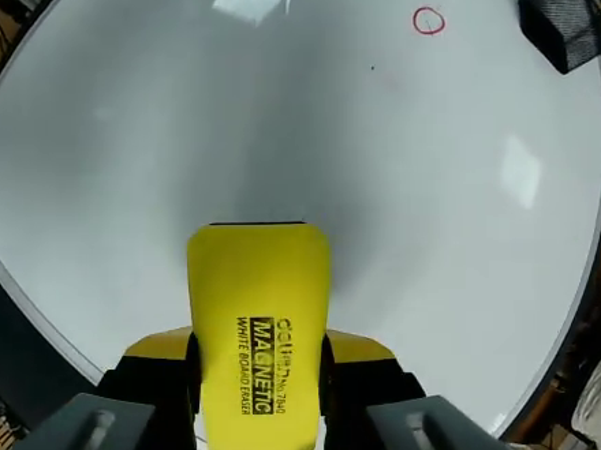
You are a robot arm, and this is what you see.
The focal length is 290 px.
How far is the spot at [174, 291] from where the picture was taken? Measure in cm.
14.6 cm.
Not the pixel distance, the real one: how far is the spot at [435, 15] from the eraser near [260, 325]? Measure in cm.
23.3 cm.
Which is closer to the camera if you compare the eraser near [260, 325] and the spot at [435, 15]?
The eraser near [260, 325].
How far is the spot at [377, 176] from me, looking through this camera? Measure in cm.
15.5 cm.
How far from the camera would you say the spot at [15, 220] is? Measure in cm.
13.5 cm.
camera to the spot at [465, 367] distance pls
Measure in cm.
16.2 cm.
